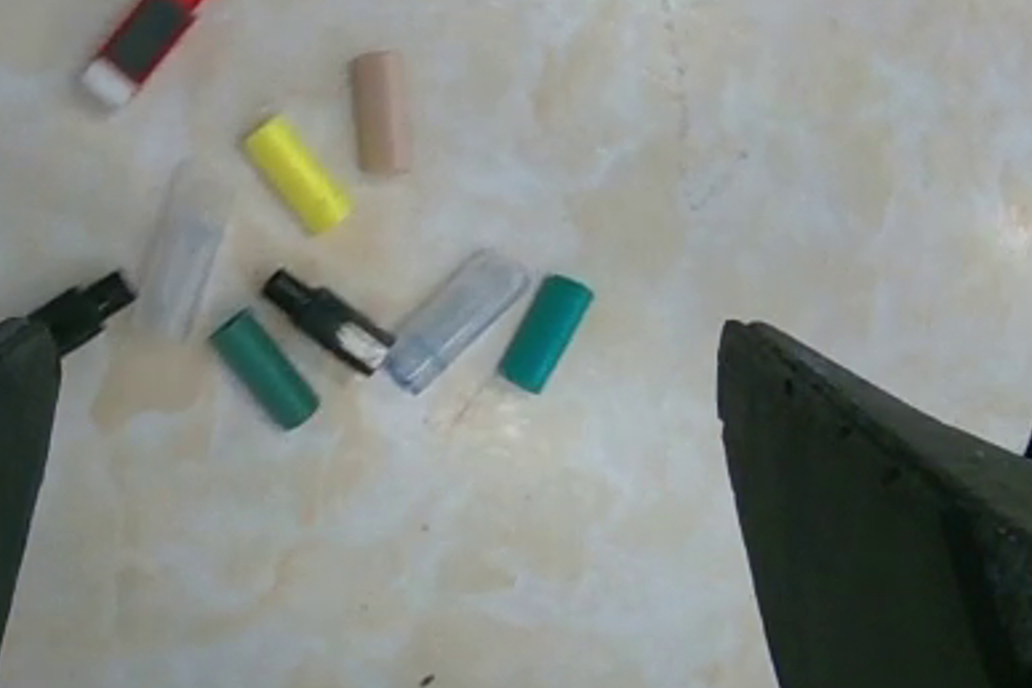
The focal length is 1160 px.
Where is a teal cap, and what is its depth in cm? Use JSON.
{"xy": [566, 297], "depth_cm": 29.9}
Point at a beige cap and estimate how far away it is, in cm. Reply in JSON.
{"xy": [377, 70], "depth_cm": 29.0}
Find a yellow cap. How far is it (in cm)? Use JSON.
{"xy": [284, 156], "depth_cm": 28.4}
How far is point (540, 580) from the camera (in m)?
0.303
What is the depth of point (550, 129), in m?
0.309
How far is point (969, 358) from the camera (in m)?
0.335
